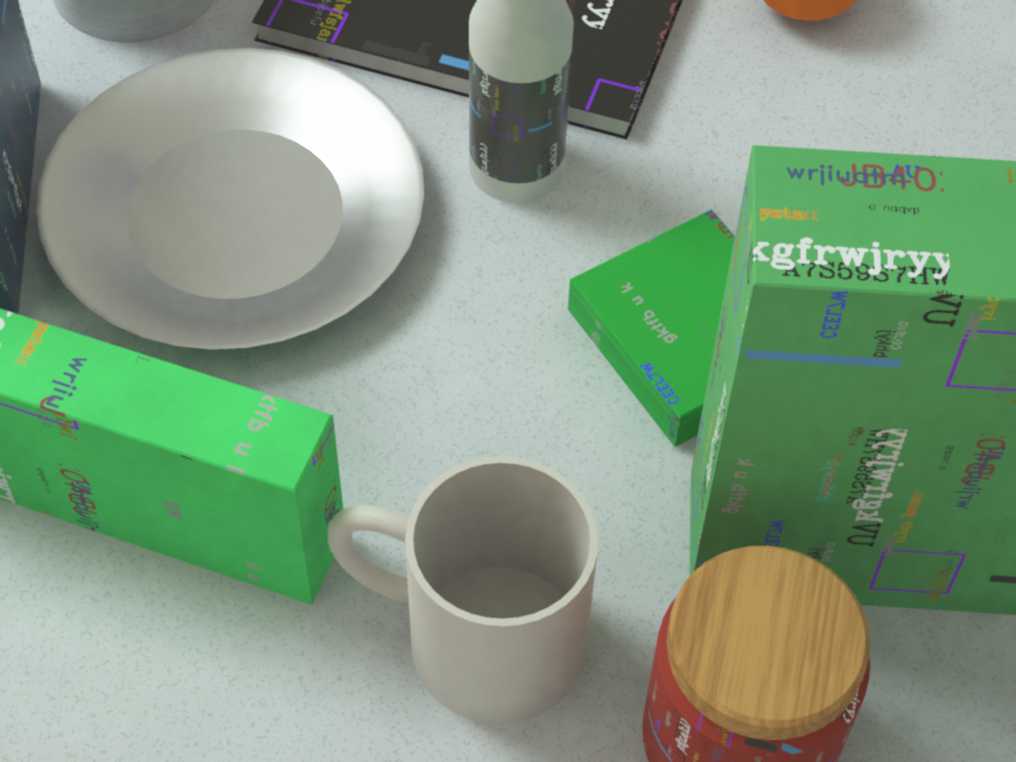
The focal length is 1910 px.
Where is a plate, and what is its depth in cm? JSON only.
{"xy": [230, 198], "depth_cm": 92.1}
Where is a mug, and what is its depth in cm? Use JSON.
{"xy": [488, 568], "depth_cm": 81.3}
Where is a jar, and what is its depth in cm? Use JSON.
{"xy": [757, 663], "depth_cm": 68.7}
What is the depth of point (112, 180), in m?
0.920
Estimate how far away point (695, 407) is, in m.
0.834
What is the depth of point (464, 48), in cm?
96.3
